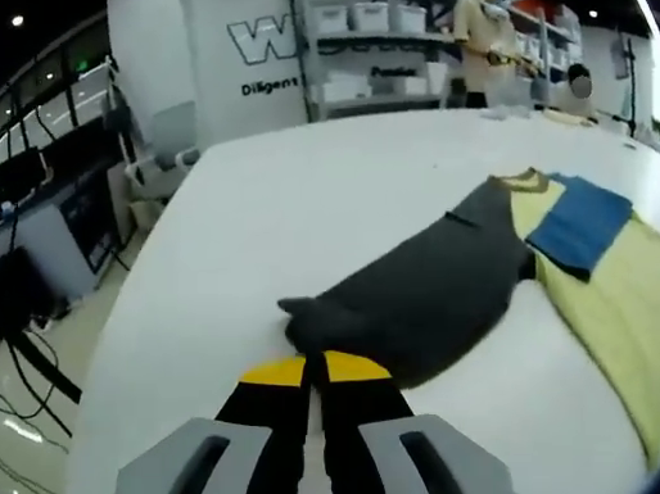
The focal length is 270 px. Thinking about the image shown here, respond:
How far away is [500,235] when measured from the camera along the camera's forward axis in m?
0.251

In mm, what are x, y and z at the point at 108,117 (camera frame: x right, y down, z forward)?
(-1743, -1002, 1439)

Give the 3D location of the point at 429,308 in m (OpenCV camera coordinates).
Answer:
(0.073, 0.046, 0.189)

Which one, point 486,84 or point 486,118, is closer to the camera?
point 486,118

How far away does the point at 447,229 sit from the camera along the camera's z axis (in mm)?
277

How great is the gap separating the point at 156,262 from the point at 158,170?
2.030m

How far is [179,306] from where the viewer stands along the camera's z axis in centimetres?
22.7

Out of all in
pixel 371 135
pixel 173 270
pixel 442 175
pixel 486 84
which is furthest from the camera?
pixel 486 84

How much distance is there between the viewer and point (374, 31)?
5.142 feet

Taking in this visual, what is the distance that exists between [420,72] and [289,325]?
270.0cm

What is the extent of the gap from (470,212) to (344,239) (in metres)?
0.158

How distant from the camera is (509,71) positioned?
1071 mm

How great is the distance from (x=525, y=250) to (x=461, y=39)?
1.589 m

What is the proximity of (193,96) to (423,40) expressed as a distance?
2232mm

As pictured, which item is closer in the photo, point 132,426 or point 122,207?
point 132,426

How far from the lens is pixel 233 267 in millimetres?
269

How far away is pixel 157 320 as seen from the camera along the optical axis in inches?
8.36

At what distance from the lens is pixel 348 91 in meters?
1.845

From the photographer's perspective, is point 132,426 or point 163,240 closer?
point 132,426

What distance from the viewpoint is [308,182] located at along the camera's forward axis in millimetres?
432

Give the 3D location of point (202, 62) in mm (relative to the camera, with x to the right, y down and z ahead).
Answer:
(-1112, -1626, 1809)

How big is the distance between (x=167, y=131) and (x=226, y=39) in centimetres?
104.4

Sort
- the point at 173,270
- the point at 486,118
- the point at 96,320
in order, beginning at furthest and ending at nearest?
the point at 96,320 → the point at 486,118 → the point at 173,270
